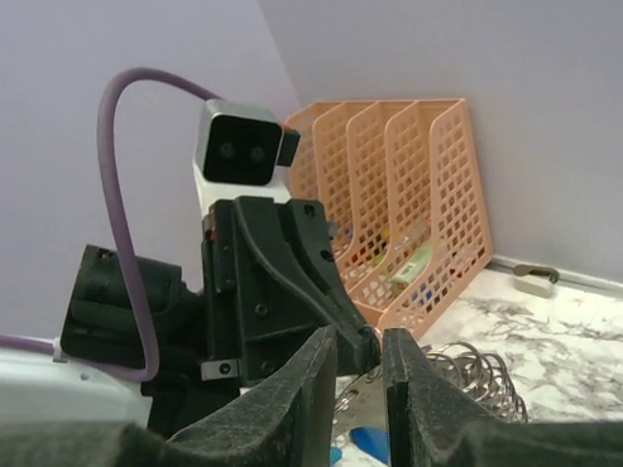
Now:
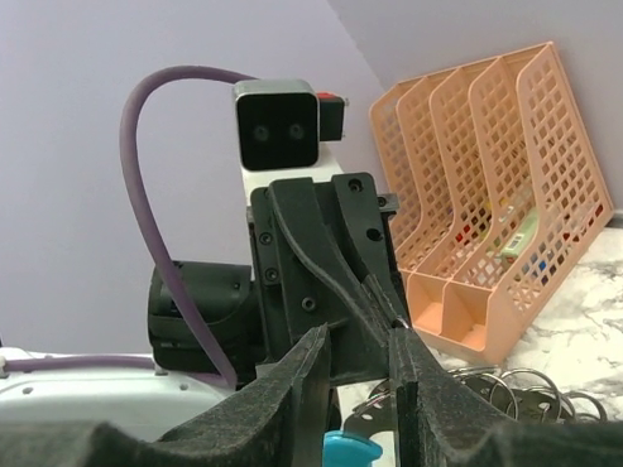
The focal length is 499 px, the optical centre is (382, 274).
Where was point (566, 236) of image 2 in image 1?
[452, 271]
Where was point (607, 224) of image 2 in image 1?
[486, 265]
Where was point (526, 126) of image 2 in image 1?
[433, 168]
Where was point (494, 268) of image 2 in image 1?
[384, 291]
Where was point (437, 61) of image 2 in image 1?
[358, 91]
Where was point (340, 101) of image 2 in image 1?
moved
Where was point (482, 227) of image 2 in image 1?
[376, 252]
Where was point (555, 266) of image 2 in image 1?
[439, 297]
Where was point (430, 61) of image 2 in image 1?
[350, 89]
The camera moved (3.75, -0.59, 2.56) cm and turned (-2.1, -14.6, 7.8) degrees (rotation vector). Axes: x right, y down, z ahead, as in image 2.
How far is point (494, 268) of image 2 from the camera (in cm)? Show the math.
Same point in image 1: (384, 291)
Lens distortion: small
With the camera's turn undone = (384, 291) rotated by (2.1, 14.6, -7.8) degrees = (515, 264)
Disparity in x = 515 - 494 = 21 px
Pixels from centre = 515 - 382 = 133 px
Depth = (focal length × move right - pixels from centre × move ahead) / disparity = (499 × 3.75 - 133 × 2.56) / 21 = (1871.25 - 340.48) / 21 = 1530.77 / 21 = 72.9 cm
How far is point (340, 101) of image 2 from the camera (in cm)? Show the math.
Same point in image 1: it moved, so can't triangulate
Depth by eye ≈ 26.7 cm
